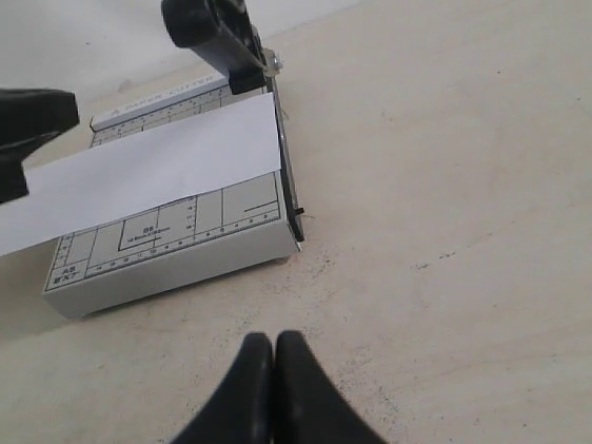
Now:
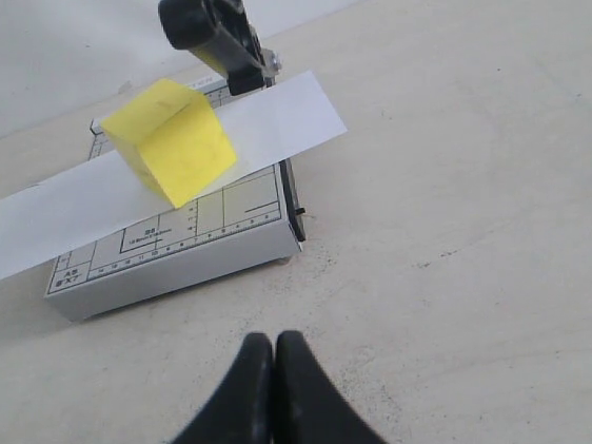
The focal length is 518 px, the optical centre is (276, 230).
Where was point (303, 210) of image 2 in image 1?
[303, 210]
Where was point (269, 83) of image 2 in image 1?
[269, 83]
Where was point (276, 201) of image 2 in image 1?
[275, 201]
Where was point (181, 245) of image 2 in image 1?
[180, 243]
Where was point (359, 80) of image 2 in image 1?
[360, 81]
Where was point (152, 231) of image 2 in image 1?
[150, 229]
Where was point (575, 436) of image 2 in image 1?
[572, 439]
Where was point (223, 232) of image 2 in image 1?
[222, 231]
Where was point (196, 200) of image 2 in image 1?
[195, 199]
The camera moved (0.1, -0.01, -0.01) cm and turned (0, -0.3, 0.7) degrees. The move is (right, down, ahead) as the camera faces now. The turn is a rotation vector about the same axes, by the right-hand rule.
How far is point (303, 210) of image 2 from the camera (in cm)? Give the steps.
Same point in image 1: (303, 210)
Lens distortion: small
With the camera's turn undone = (303, 210) rotated by (0, 0.3, -0.7) degrees = (305, 210)
Parallax in x = 305 - 303 = 2 px, too small to triangulate
Depth: about 37.8 cm
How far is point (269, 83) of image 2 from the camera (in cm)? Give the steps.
Same point in image 1: (269, 83)
Lens distortion: small
With the camera's turn undone = (269, 83) rotated by (0, 0.3, -0.7) degrees = (270, 83)
Parallax in x = 270 - 269 = 1 px, too small to triangulate
Depth: about 45.2 cm
